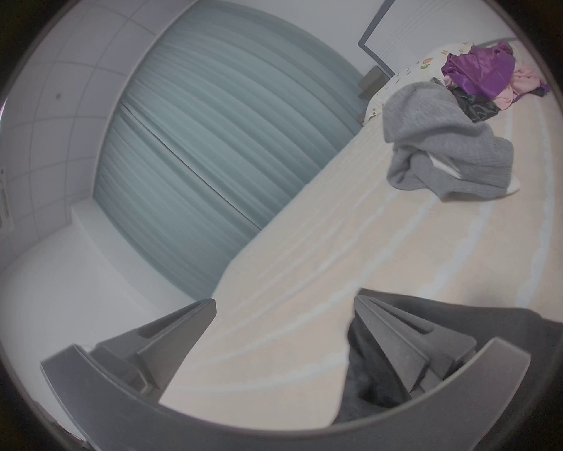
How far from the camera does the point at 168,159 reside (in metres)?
1.23

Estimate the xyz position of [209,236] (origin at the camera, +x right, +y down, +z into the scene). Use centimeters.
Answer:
(-75.6, 11.5, 152.1)

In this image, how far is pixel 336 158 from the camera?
827 mm

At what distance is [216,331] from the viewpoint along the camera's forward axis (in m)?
0.41

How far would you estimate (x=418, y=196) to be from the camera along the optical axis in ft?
0.57

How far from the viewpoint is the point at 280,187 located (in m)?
1.29

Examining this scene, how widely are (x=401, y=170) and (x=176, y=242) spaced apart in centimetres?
202.4

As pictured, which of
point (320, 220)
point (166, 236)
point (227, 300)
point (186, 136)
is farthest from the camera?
point (166, 236)

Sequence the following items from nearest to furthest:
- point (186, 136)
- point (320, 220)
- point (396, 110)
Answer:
point (396, 110), point (320, 220), point (186, 136)

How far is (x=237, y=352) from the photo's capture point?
25.1cm

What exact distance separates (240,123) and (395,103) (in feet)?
4.17

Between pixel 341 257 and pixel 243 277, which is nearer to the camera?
pixel 341 257

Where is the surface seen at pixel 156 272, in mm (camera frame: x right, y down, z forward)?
(-1796, 678, 1747)

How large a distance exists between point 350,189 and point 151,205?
78.06 inches

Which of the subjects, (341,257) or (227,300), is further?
(227,300)

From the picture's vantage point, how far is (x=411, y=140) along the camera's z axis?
15.5 centimetres

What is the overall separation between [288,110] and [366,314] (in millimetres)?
1391

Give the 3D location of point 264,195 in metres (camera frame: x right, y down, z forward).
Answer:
(-0.150, -0.266, 1.323)

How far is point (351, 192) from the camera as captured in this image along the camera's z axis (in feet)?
1.20

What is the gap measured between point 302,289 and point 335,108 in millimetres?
1414

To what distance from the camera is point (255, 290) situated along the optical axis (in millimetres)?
419

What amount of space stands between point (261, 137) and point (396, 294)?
4.369 feet
